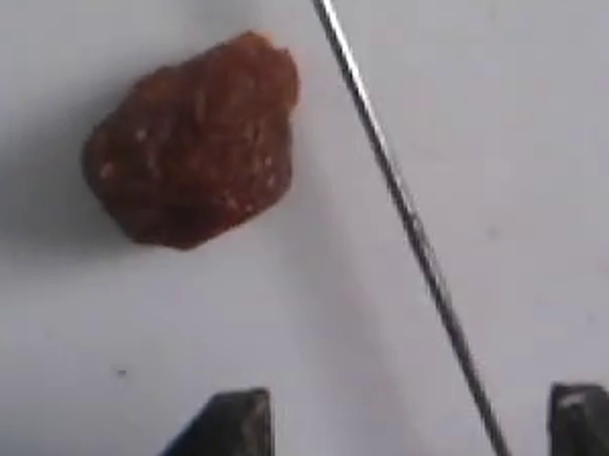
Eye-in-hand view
estimated depth of pixel (461, 267) ... 157 mm.
estimated depth of pixel (418, 19) ... 145 mm.
camera-to-pixel (88, 288) distance ... 156 mm.
pixel (257, 115) depth from viewpoint ... 132 mm.
camera depth of pixel (422, 174) ... 152 mm.
pixel (369, 112) depth ... 148 mm.
